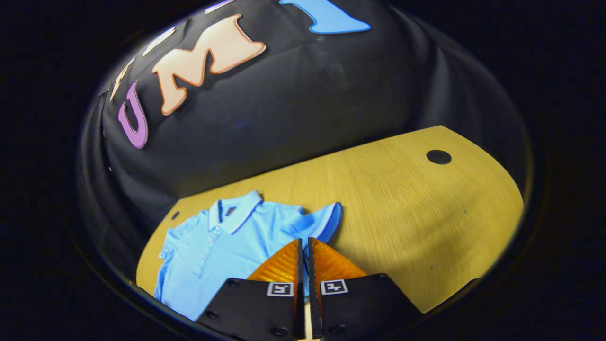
which is deeper the light blue polo shirt near (222,241) or the wooden table near (416,199)
Reply in plain English.
Answer: Of the light blue polo shirt near (222,241) and the wooden table near (416,199), the more distant from the viewpoint is the light blue polo shirt.
Depth reading at the spot at (343,177)? Reply in plain English.
Answer: The distance from the camera to the spot at (343,177) comes out to 28.2 cm.
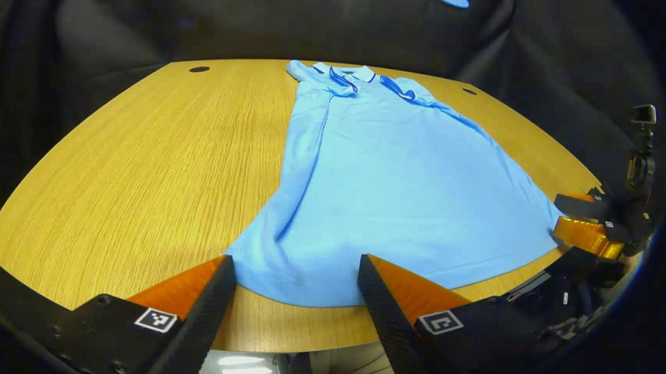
which is deeper the spot at (228,248) or the wooden table near (145,164)
Reply in plain English.
Answer: Of the spot at (228,248) and the wooden table near (145,164), the more distant from the viewpoint is the wooden table near (145,164).
Depth reading at the light blue polo shirt near (382,180)? Reply in plain English.
Answer: The distance from the camera to the light blue polo shirt near (382,180) comes out to 24.1 cm.
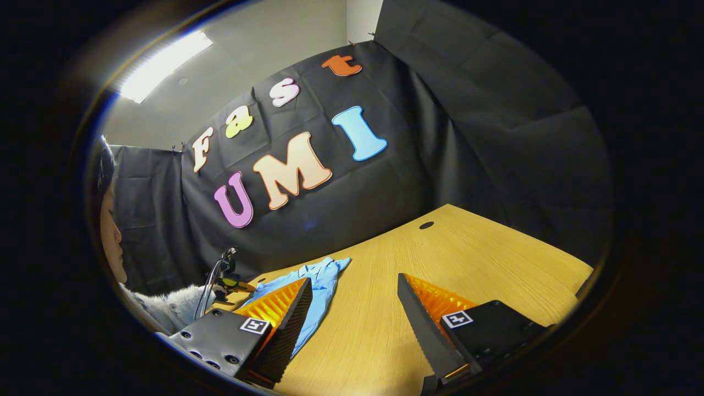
which is deeper the shirt near (324,278) or the spot at (420,292)
Reply in plain English.
Answer: Of the shirt near (324,278) and the spot at (420,292), the more distant from the viewpoint is the shirt near (324,278).
Depth reading at the spot at (228,189)? Reply in plain English.
Answer: The distance from the camera to the spot at (228,189) comes out to 81.9 cm.
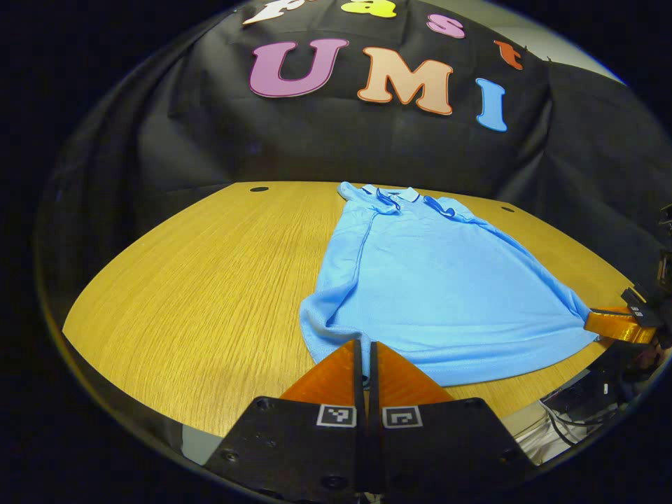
which is deeper the spot at (226,110) or the round wooden table near (200,280)
Reply in plain English.
Answer: Of the spot at (226,110) and the round wooden table near (200,280), the more distant from the viewpoint is the spot at (226,110).
Depth reading at the light blue polo shirt near (430,280)? Reply in plain English.
Answer: The distance from the camera to the light blue polo shirt near (430,280) comes out to 22.6 cm.
